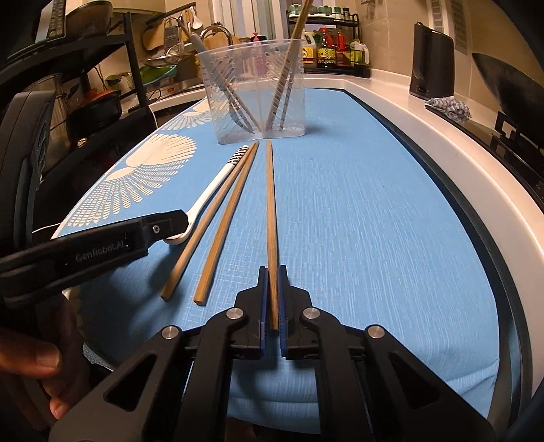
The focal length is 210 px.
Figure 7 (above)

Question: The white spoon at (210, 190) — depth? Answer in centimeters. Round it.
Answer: 20

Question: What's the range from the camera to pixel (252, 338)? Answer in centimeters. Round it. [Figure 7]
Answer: 7

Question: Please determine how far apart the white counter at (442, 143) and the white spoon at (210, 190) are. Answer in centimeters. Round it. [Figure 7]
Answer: 28

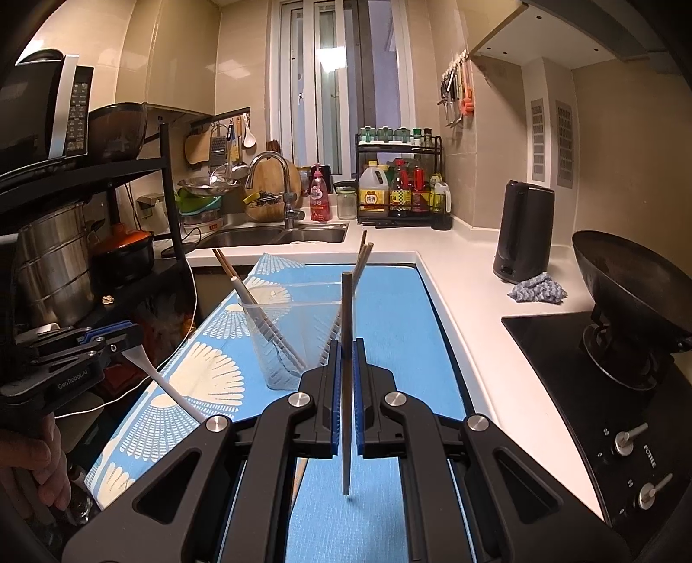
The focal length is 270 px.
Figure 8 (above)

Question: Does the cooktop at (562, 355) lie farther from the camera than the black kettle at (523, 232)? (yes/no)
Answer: No

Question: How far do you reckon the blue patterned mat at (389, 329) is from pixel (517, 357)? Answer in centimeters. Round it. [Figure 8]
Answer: 26

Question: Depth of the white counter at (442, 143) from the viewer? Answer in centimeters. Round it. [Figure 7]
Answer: 17

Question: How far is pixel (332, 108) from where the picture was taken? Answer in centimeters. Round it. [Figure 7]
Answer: 43

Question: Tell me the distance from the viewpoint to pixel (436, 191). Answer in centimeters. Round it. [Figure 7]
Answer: 18

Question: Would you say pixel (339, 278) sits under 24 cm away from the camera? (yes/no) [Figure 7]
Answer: Yes

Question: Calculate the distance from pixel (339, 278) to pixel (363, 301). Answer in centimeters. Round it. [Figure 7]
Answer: 2

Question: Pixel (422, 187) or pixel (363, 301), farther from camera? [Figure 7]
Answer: pixel (422, 187)

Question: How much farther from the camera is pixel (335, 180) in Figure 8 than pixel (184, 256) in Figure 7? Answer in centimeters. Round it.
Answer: 124

